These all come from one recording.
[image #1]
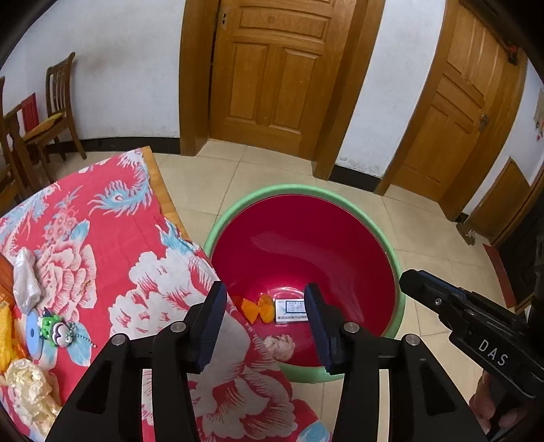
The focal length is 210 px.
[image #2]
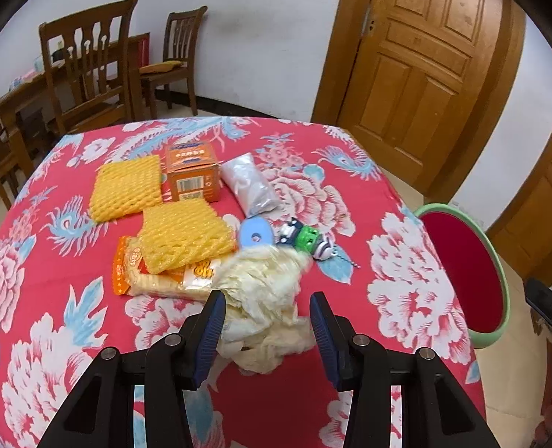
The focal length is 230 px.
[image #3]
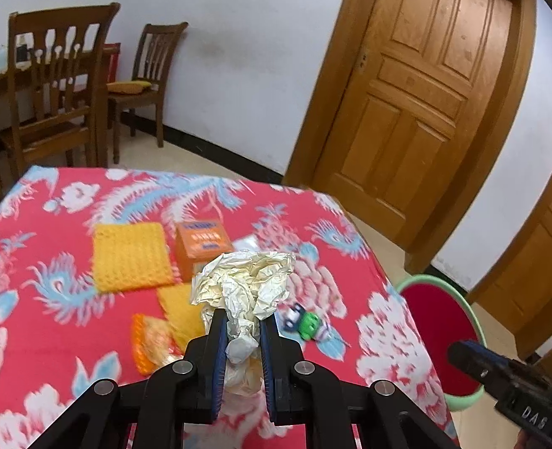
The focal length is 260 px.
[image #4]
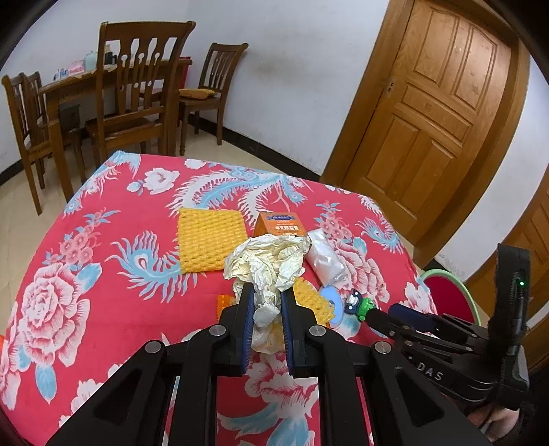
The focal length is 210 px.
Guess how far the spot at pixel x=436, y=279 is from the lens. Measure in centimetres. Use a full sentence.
The camera depth at the spot at pixel x=436, y=279 is 35.4 centimeters.
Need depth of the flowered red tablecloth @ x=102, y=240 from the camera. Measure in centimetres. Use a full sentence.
The flowered red tablecloth @ x=102, y=240 appears at a camera distance of 19.0 centimeters.
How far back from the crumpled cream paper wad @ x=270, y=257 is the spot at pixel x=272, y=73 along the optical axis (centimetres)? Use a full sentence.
The front-to-back separation from the crumpled cream paper wad @ x=270, y=257 back to the spot at pixel x=272, y=73 is 108.4 centimeters.
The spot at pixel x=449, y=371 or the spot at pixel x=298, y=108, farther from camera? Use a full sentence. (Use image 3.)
Of the spot at pixel x=449, y=371 and the spot at pixel x=298, y=108, the one farther from the camera is the spot at pixel x=298, y=108.
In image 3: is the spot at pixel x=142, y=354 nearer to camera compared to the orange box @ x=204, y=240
Yep
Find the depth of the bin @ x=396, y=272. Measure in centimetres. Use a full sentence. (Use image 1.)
The z-distance from the camera to the bin @ x=396, y=272 is 22.4 centimeters.
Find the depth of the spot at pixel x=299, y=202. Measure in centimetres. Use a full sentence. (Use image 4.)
The image puts the spot at pixel x=299, y=202 at a depth of 33.9 centimeters.
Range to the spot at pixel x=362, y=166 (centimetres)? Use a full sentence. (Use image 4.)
Measured from the camera, the spot at pixel x=362, y=166 is 143.2 centimeters away.
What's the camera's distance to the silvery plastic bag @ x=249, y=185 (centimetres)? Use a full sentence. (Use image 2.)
Looking through the camera, the silvery plastic bag @ x=249, y=185 is about 19.3 centimeters away.
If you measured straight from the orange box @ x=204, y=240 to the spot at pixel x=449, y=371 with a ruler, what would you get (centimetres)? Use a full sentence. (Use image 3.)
The 3D distance between the orange box @ x=204, y=240 and the spot at pixel x=449, y=371 comes to 51.8 centimeters.
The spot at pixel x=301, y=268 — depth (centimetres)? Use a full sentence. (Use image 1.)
The distance from the camera to the spot at pixel x=301, y=268 is 40.8 centimeters.
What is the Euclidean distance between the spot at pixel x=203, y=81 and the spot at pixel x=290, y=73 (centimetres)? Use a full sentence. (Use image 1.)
The real-world distance between the spot at pixel x=203, y=81 and the spot at pixel x=290, y=73 is approximately 54.0 centimeters.
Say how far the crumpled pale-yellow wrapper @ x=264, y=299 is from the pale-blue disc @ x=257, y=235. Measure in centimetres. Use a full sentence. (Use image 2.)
The vector from the crumpled pale-yellow wrapper @ x=264, y=299 to the pale-blue disc @ x=257, y=235 has a length of 7.9 centimeters.
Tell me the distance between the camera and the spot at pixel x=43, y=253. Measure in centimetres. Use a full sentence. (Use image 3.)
The distance between the lens and the spot at pixel x=43, y=253 is 19.2 centimeters.
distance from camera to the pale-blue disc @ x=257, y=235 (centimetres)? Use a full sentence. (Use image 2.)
The distance from the camera to the pale-blue disc @ x=257, y=235 is 18.8 centimeters.
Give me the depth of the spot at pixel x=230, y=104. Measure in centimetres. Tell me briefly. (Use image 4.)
The spot at pixel x=230, y=104 sits 154.0 centimeters from the camera.
